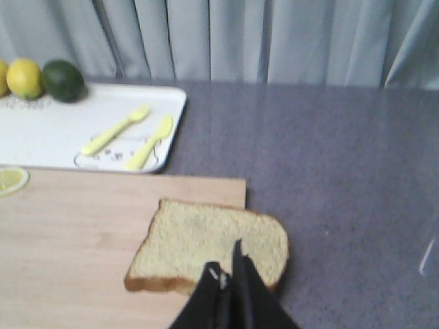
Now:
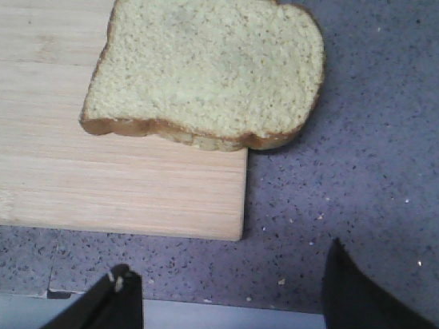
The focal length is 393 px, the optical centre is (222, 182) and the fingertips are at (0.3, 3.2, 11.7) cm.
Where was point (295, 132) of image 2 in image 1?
[273, 287]
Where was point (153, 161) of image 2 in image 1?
[171, 308]
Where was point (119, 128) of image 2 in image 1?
[150, 285]
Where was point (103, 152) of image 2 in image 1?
[136, 303]
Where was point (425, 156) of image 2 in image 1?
[371, 312]
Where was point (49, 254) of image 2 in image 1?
out of view
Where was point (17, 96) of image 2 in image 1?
[79, 268]
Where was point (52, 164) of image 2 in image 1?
[98, 311]
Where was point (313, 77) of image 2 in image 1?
[282, 255]
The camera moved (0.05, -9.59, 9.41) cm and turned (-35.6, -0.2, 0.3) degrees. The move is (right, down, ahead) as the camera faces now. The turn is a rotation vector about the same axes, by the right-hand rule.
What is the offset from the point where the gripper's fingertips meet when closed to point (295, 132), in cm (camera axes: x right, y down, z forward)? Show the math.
In image 1: (273, 287)
Lens distortion: small
Without the rotation = (273, 287) rotated by (35.6, 0.2, -0.3) degrees = (276, 34)
Parallax in y = 34 - 132 = -98 px
Pixels from centre = 34 - 182 = -148 px
Depth = (focal length * move down - pixels from centre * move ahead) / parallax = (393 * (-9.59) - (-148) * 9.41) / (-98) = (-3768.87 - (-1392.68)) / (-98) = -2376.19 / (-98) = 24.2 cm
Right of the camera = (x - centre x) * depth / focal length = (295 - 222) * 24.2 / 393 = 4.5 cm
Down from the camera = (y - centre y) * depth / focal length = (132 - 182) * 24.2 / 393 = -3.1 cm
Offset = (right, down, depth) - fingertips = (4.5, -3.1, 24.2) - (0.3, 3.2, 11.7) = (4.2, -6.3, 12.5) cm
Would the fingertips close on that exact spot? no
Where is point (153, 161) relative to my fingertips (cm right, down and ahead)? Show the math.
In image 1: (171, 308)
Lens distortion: small
Without the rotation = (171, 308) rotated by (35.6, 0.2, -0.3) degrees = (172, 56)
Parallax in y = 56 - 161 = -105 px
Pixels from centre = 56 - 182 = -126 px
Depth = (focal length * move down - pixels from centre * move ahead) / parallax = (393 * (-9.59) - (-126) * 9.41) / (-105) = (-3768.87 - (-1185.66)) / (-105) = -2583.21 / (-105) = 24.6 cm
Right of the camera = (x - centre x) * depth / focal length = (153 - 222) * 24.6 / 393 = -4.3 cm
Down from the camera = (y - centre y) * depth / focal length = (161 - 182) * 24.6 / 393 = -1.3 cm
Offset = (right, down, depth) - fingertips = (-4.3, -1.3, 24.6) - (0.3, 3.2, 11.7) = (-4.6, -4.5, 12.9) cm
Would the fingertips close on that exact spot? no
